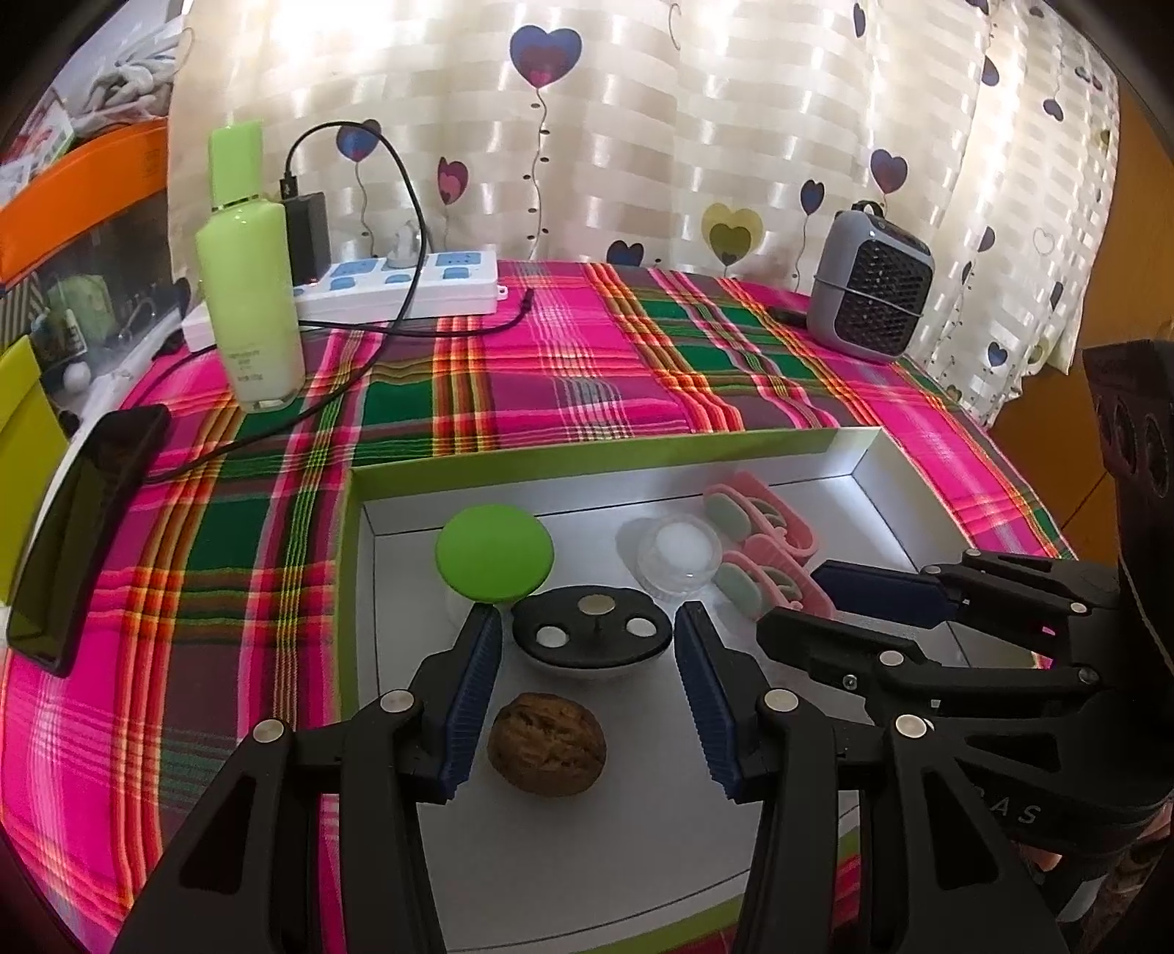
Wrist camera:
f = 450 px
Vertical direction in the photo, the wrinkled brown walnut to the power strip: up.
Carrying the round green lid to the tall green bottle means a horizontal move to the left in the frame.
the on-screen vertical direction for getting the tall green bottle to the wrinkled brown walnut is down
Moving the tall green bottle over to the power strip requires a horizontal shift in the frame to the right.
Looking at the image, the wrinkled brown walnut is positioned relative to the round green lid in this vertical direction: down.
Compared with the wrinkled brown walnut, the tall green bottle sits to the left in the photo.
